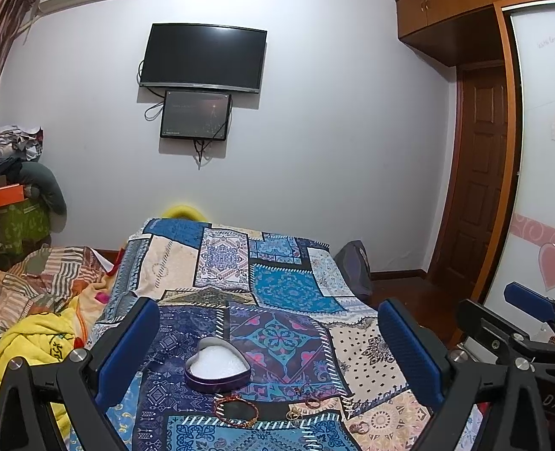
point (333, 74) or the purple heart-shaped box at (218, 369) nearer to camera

purple heart-shaped box at (218, 369)

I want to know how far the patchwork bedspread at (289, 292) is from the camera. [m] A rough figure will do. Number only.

0.8

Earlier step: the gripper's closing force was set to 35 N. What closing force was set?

35 N.

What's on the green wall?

The wall is white; two dark screens hang on it.

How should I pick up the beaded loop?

Gently, without tugging, so the strand doesn't snap.

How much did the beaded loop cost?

Can't tell from a photo.

